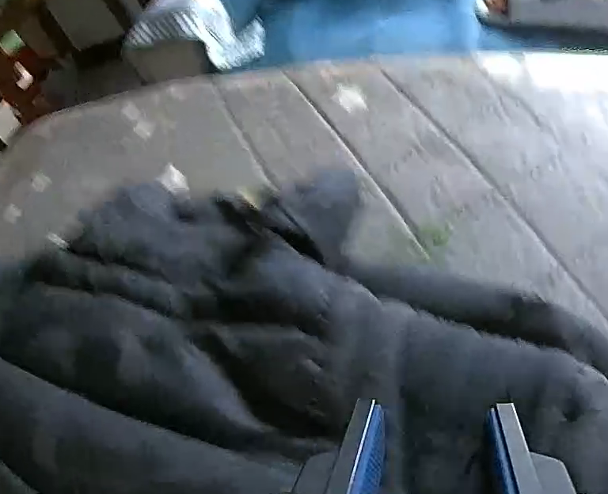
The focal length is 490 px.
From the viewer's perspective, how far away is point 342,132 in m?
0.307

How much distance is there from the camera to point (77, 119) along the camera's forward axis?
56.7 centimetres

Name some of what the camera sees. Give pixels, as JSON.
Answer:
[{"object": "jacket", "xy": [194, 325]}]

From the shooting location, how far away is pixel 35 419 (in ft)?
0.497

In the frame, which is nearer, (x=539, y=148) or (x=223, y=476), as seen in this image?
(x=223, y=476)

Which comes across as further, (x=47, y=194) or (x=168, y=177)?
(x=47, y=194)

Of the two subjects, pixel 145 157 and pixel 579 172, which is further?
pixel 145 157

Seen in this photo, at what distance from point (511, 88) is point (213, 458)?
0.878 feet

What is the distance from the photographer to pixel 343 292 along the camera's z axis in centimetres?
15.8

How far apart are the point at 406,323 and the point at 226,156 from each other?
0.809ft

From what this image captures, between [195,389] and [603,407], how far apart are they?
0.392 ft

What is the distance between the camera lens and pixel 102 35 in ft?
8.121

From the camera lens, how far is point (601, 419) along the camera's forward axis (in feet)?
0.339

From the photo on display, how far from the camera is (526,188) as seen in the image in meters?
0.226

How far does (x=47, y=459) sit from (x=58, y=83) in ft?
9.479

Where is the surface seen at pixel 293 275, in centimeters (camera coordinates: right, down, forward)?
(-0.4, 1.0, 16.9)

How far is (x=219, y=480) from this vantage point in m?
0.121

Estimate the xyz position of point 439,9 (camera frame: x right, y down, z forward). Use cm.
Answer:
(27.5, -54.4, 97.8)
